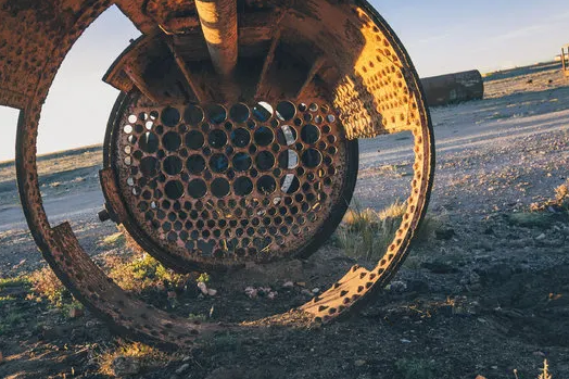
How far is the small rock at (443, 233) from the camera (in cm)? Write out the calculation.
Edges: (434, 233), (455, 233)
Real size: about 23.8 cm
Apparent size = 455 - 434 = 21 px
Focal length: about 450 px
Distance = focal length * real size / apparent size = 450 * 23.8 / 21 = 510.0 cm
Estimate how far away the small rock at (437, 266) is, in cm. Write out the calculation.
Edges: (421, 266), (457, 269)
Real size: about 34.9 cm
Apparent size = sqrt((457 - 421)^2 + (269 - 266)^2) = 36 px
Distance = focal length * real size / apparent size = 450 * 34.9 / 36 = 436.2 cm
